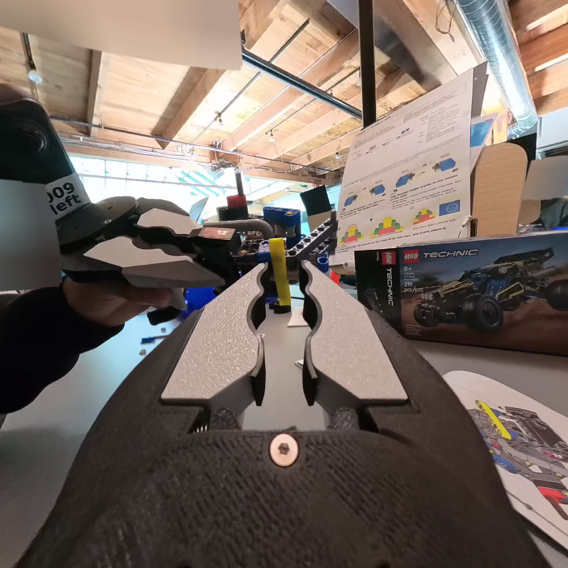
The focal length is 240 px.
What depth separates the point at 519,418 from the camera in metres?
0.179

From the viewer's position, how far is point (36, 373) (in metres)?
0.224

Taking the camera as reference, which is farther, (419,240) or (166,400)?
(419,240)

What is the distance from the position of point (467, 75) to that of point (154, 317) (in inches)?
29.64

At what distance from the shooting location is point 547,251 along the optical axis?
26.4cm

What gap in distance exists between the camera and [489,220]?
0.373 metres

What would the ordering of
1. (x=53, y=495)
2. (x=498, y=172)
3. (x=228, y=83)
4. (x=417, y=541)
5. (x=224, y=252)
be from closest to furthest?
(x=417, y=541), (x=224, y=252), (x=53, y=495), (x=498, y=172), (x=228, y=83)

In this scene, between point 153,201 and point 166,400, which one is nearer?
point 166,400

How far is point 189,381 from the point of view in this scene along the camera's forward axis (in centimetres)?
6.7

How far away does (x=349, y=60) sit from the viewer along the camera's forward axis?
312.1 cm

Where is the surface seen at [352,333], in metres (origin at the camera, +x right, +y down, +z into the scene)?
(0.024, 0.017, 0.083)

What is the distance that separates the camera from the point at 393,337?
3.22 inches

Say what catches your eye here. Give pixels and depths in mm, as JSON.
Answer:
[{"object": "open booklet", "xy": [507, 430], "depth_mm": 171}, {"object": "printed sheet", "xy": [405, 184], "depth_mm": 499}, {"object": "model", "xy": [276, 221], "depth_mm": 165}, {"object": "yellow beam", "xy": [279, 270], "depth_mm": 141}]

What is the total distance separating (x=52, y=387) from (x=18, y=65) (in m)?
4.846

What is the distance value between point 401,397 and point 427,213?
0.479 metres

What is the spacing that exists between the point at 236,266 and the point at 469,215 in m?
0.421

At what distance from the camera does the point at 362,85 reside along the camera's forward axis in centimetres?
85.3

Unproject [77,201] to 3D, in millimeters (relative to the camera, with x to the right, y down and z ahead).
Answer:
(-173, -69, 200)
